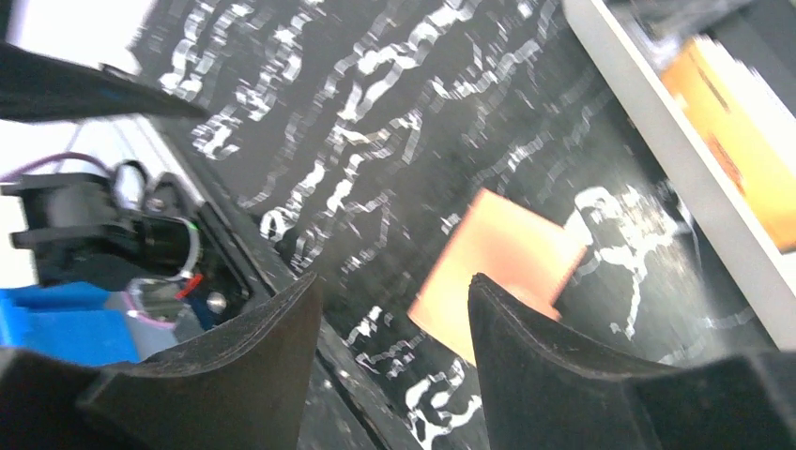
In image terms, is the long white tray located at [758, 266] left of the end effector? No
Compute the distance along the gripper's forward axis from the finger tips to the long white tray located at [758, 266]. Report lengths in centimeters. About 1.7 cm
